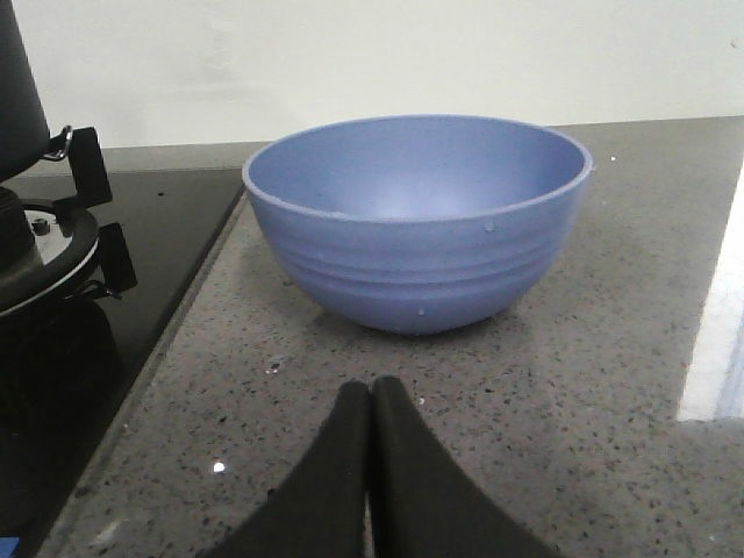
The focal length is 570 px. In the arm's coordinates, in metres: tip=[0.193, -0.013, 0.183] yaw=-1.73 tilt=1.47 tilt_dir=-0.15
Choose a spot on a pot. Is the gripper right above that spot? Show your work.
Pot: at (18, 86)
Going straight down, the gripper lands: below the image
Offset right in the image ≈ -0.171 m
Offset up in the image ≈ 0.205 m
Image right, in the arm's axes = (cos(yaw), sin(yaw)) = (cos(-1.73), sin(-1.73)) = (-0.159, -0.987)
Image up, in the arm's axes = (-sin(yaw), cos(yaw)) = (0.987, -0.159)
Move = offset right × image right + offset up × image up = -0.171 × (-0.159, -0.987) + 0.205 × (0.987, -0.159) = (0.230, 0.136) m
New position = tip + move = (0.193, -0.013) + (0.230, 0.136) = (0.423, 0.123) m
Distance to move = √(0.230² + 0.136²) = 0.267 m
Lined up (within 0.02 m)? 0.267 ≥ 0.02, so no
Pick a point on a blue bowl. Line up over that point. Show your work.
Blue bowl: at (415, 221)
Going straight down, the gripper lands: below the image
Offset right in the image ≈ 0.014 m
Offset up in the image ≈ 0.082 m
Image right, in the arm's axes = (cos(yaw), sin(yaw)) = (cos(-1.73), sin(-1.73)) = (-0.159, -0.987)
Image up, in the arm's axes = (-sin(yaw), cos(yaw)) = (0.987, -0.159)
Move = offset right × image right + offset up × image up = 0.014 × (-0.159, -0.987) + 0.082 × (0.987, -0.159) = (0.079, -0.027) m
New position = tip + move = (0.193, -0.013) + (0.079, -0.027) = (0.272, -0.040) m
Distance to move = √(0.079² + (-0.027)²) = 0.083 m
Lined up to begin with (within 0.02 m)? 0.083 ≥ 0.02, so no
